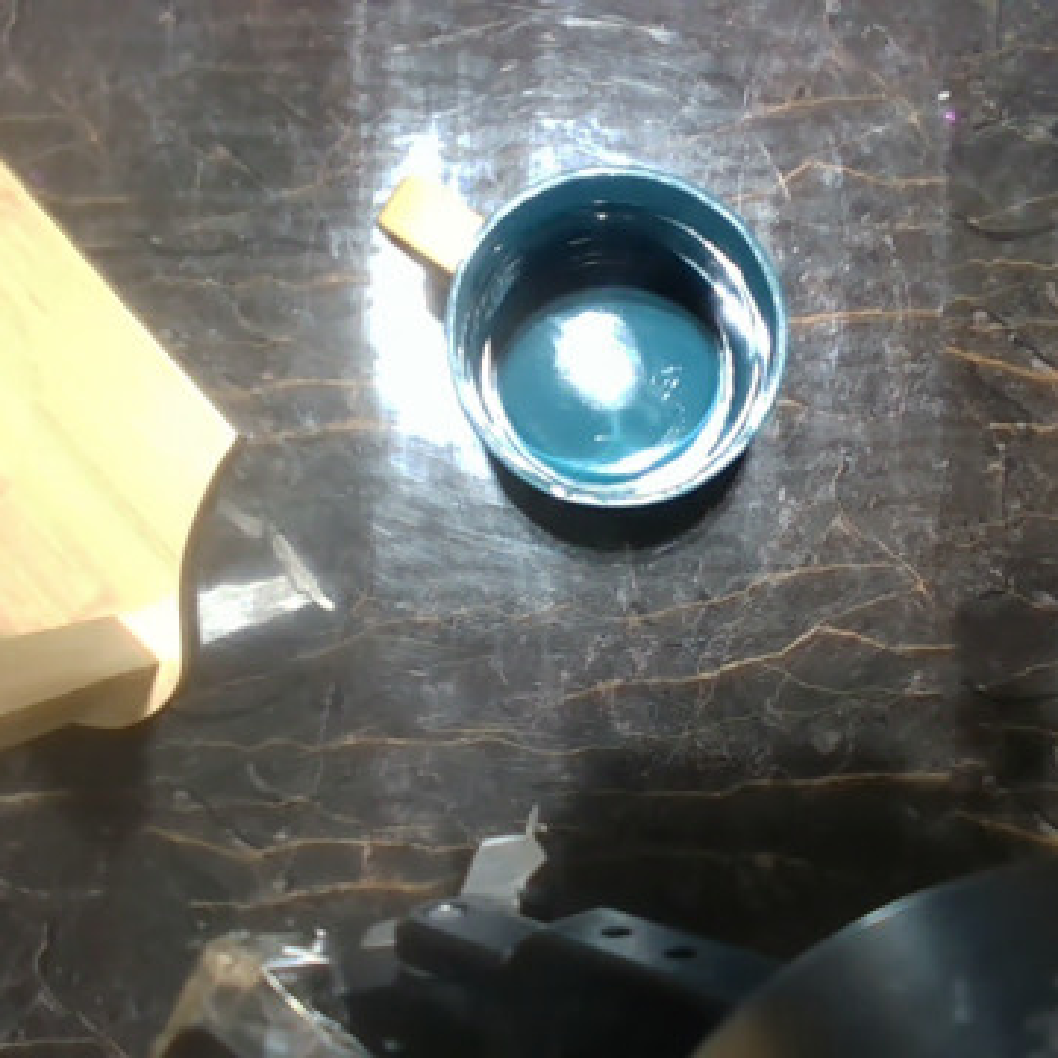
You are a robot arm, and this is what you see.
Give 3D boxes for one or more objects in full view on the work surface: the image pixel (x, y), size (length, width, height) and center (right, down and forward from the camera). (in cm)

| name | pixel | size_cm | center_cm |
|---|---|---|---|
| blue mug | [618, 339] | [9.6, 8.3, 9.6] | [1.7, -4.9, 37.4] |

